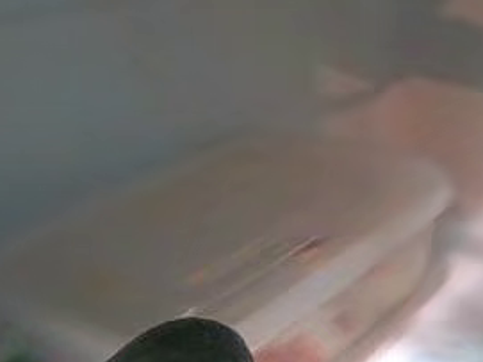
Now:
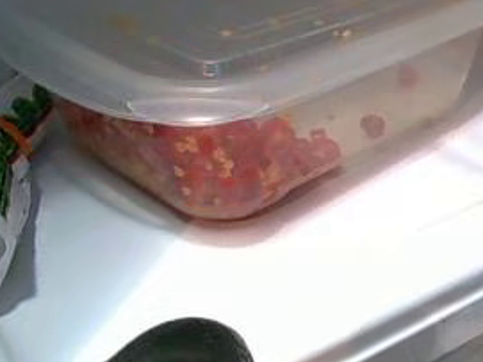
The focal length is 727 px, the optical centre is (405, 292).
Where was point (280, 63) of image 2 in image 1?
[256, 299]
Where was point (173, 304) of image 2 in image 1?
out of view
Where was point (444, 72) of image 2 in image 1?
[405, 260]
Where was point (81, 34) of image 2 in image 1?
[65, 301]
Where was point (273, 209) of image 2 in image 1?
out of view
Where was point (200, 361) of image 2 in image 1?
on the gripper
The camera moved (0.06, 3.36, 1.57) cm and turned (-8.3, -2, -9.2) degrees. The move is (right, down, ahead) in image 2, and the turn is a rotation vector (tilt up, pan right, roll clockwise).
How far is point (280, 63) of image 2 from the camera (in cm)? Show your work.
Same point in image 1: (256, 299)
Lens distortion: small
With the camera's turn undone = (256, 299) rotated by (8.3, 2, 9.2) degrees = (290, 172)
Shift in y = 172 - 63 = 109 px
Pixels from centre = 172 - 292 = -120 px
Depth = (focal length * move down - pixels from centre * move ahead) / shift = (727 * 3.36 - (-120) * 1.57) / 109 = (2442.72 - (-188.4)) / 109 = 2631.12 / 109 = 24.1 cm
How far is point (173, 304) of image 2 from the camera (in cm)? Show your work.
Same point in image 1: out of view, so can't triangulate
Depth ~ 23.3 cm
